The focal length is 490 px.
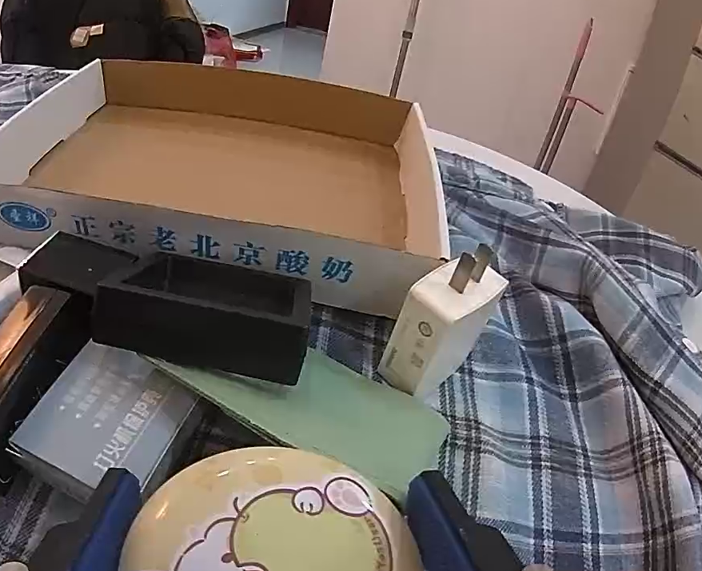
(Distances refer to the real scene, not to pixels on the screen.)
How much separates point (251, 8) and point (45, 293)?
3.860m

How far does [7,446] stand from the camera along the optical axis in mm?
116

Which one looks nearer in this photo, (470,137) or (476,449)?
(476,449)

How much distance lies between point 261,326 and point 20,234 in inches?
5.80

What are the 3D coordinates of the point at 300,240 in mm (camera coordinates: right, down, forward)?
(-20, -18, 197)

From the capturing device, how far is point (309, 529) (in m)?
0.096

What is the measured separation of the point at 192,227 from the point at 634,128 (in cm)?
129.8

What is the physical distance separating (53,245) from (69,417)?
79mm

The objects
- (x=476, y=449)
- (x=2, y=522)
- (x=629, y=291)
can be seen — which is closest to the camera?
(x=2, y=522)

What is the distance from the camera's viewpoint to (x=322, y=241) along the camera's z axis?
19.7 centimetres

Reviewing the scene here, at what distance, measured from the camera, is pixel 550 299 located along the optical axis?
0.817ft

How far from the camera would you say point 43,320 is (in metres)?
0.140

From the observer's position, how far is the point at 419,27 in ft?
4.474

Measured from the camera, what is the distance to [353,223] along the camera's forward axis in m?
0.276

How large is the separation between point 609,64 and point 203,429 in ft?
5.136

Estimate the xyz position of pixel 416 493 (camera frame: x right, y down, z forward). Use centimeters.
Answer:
(1.6, 4.8, 10.7)

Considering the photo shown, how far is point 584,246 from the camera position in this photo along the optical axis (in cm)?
26.3

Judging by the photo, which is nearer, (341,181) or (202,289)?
(202,289)

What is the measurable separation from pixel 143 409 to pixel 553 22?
5.035 feet

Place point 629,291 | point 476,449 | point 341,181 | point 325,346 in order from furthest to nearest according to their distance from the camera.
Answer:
point 341,181 → point 629,291 → point 325,346 → point 476,449

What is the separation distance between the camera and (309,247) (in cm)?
19.9

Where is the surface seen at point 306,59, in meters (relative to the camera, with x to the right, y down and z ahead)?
(-0.255, -1.594, 3.196)
